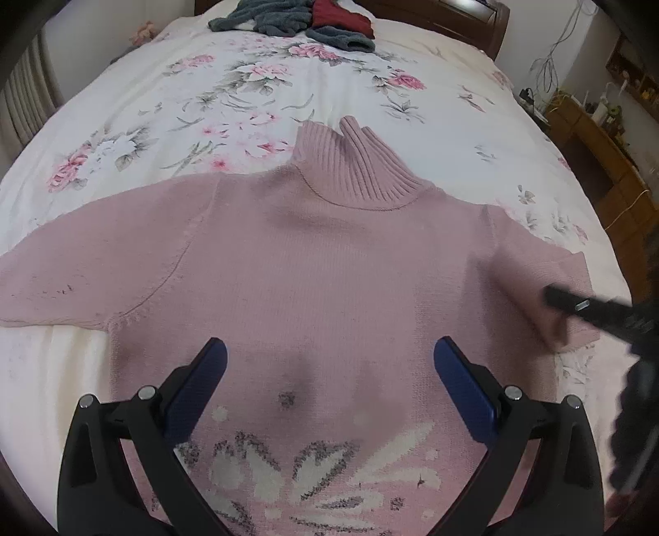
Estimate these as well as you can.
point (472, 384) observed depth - 7 cm
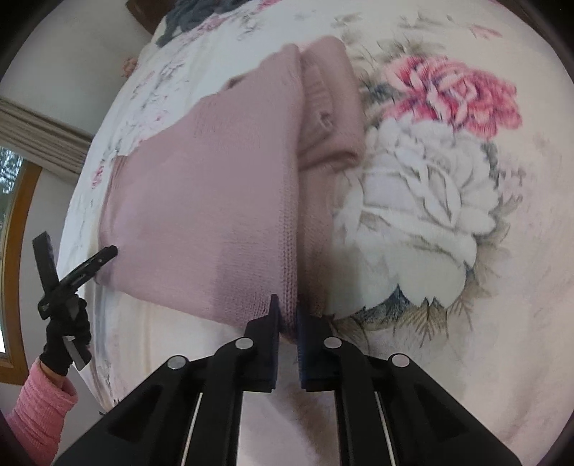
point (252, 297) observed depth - 13 cm
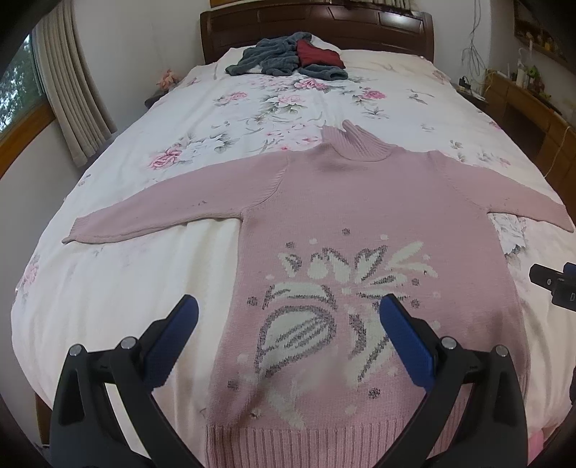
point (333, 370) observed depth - 20 cm
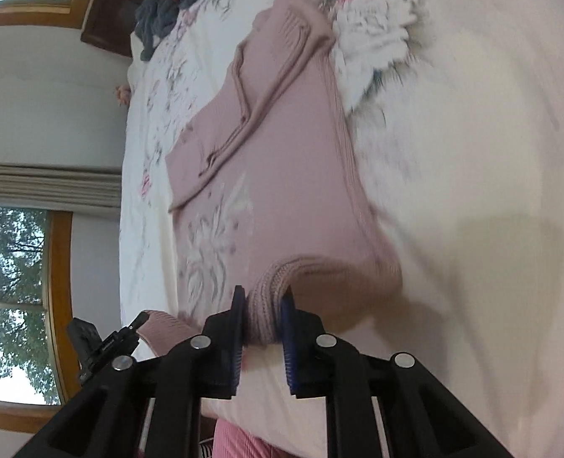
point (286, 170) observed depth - 27 cm
